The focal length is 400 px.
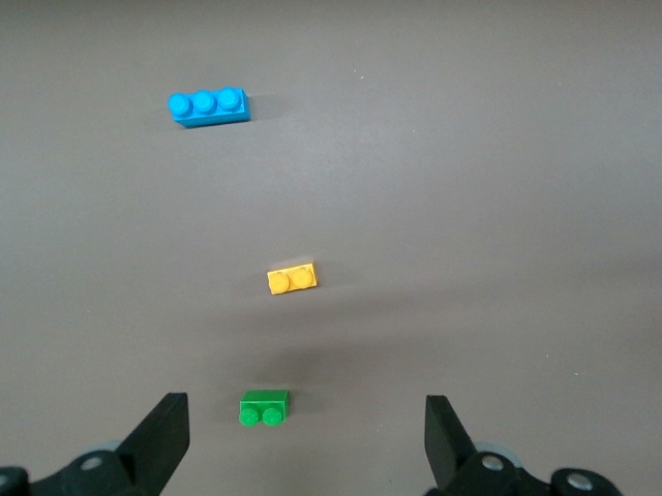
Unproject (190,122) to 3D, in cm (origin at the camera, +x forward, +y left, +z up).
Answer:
(53.4, 19.2, 17.4)

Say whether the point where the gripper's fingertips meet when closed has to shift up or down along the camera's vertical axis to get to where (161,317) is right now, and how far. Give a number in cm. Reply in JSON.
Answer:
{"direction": "down", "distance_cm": 3.3}

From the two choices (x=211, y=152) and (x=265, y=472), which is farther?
(x=265, y=472)

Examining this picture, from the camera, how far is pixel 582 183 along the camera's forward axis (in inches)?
22.25

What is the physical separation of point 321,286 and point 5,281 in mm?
459

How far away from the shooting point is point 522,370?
59.6cm

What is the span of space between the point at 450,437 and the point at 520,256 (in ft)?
1.686

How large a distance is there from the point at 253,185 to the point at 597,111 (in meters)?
0.491

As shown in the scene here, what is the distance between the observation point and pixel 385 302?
58.4cm

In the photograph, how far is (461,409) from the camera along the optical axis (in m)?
0.603

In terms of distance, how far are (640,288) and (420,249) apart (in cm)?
33.1

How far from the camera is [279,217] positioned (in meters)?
0.570

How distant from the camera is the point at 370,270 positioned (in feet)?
1.898

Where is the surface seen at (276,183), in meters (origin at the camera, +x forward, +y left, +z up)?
(0.564, 0.081, 0.097)

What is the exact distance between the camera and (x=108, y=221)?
0.569 m

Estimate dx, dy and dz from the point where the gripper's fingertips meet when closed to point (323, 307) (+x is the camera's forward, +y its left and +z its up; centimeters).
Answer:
(42.0, 0.6, -1.8)

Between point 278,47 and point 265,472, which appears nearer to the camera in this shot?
point 278,47

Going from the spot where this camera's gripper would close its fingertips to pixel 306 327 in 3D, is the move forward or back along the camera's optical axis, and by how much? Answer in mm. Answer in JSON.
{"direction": "forward", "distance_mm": 423}

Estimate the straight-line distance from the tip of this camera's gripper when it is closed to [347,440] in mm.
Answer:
498

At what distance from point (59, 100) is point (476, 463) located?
0.665m

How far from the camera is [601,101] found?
553mm

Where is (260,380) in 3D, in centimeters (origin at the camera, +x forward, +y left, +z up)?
(59.7, 11.0, -19.2)

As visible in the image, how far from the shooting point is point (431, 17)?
1.769ft

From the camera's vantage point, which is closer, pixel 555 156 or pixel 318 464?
pixel 555 156

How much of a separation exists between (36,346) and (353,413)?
0.481 m
